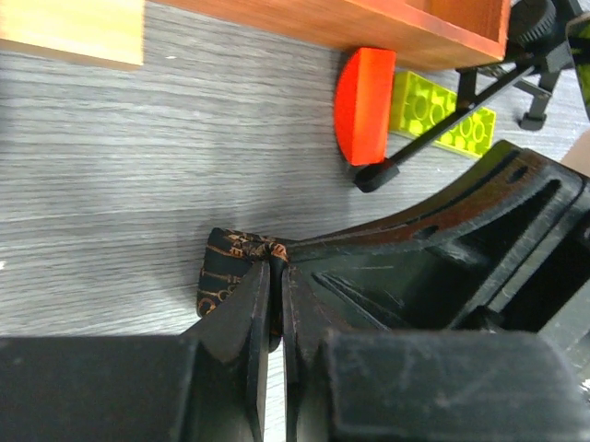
Q: Depth of the surface at (310,181) minus depth of the surface at (124,120)? Reply in plain English.
A: The difference in camera distance, the surface at (310,181) minus the surface at (124,120), is 5.8 cm.
Q: Depth estimate for the surface at (228,195), please. Reply in plain English.
A: The depth of the surface at (228,195) is 17.4 cm.
Q: Is the surface at (539,244) at a shallower depth than the surface at (433,121)?
A: yes
Q: The surface at (59,48): more than 7 cm from the lens or not?
A: yes
Q: Depth estimate for the surface at (474,215), please. Reply in plain English.
A: The depth of the surface at (474,215) is 12.6 cm.
Q: I need the actual distance from the surface at (433,121) to the surface at (539,244), not the on-screen one. Reply in plain English.
A: A straight line from the surface at (433,121) to the surface at (539,244) would be 13.5 cm long.
Q: Work out how far the surface at (310,181) is from the surface at (59,48). Reply in plain English.
A: The distance of the surface at (310,181) from the surface at (59,48) is about 12.0 cm.
